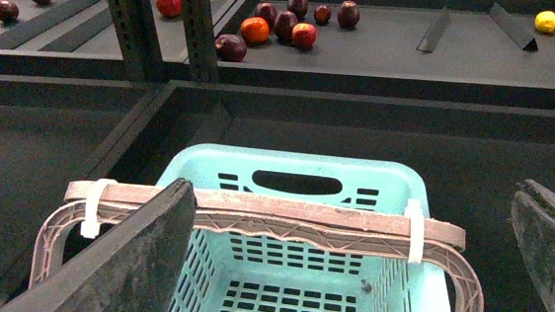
Exercise: find the lateral displacement from the fingertips to the basket @ (295, 163). Give it in cm. -> 3.2 cm to the left.
How far forward of the tool tip is the basket @ (295, 163), along the tool axis? Give it in cm. -> 29.3 cm.
